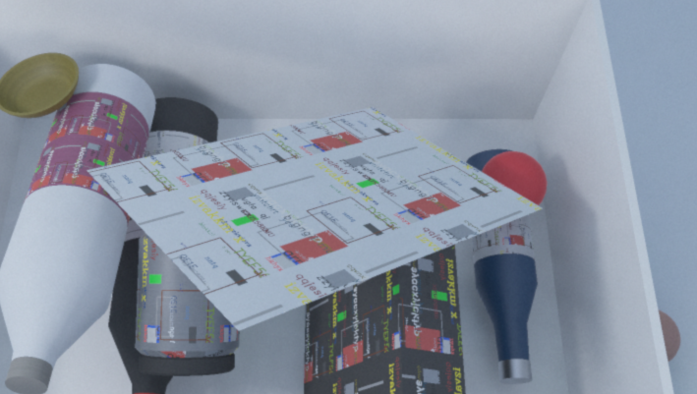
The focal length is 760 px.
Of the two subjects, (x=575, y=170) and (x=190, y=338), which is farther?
(x=575, y=170)

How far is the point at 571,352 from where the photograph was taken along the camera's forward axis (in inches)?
29.15

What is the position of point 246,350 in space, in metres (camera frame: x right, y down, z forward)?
(-0.102, 0.153, 0.761)

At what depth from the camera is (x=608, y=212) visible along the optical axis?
642 millimetres

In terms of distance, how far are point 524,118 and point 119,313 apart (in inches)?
19.37

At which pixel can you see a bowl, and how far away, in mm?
(37, 85), 709 mm

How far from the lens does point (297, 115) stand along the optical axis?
0.868 meters

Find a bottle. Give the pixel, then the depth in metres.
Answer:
(71, 224), 0.594 metres

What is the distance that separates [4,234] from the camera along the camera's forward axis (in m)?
0.808

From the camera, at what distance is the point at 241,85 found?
81.1cm

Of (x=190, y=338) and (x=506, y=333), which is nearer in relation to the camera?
(x=190, y=338)

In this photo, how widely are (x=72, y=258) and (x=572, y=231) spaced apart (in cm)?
45.4

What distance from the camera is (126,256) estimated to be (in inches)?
28.22

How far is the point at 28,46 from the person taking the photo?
2.437 ft

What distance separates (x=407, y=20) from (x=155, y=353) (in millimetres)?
374

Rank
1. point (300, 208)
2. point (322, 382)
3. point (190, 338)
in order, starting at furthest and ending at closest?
point (322, 382) > point (190, 338) > point (300, 208)

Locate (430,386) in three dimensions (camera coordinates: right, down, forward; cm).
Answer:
(6.3, 14.6, 59.1)

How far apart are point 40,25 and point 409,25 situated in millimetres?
350

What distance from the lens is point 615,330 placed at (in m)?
0.625
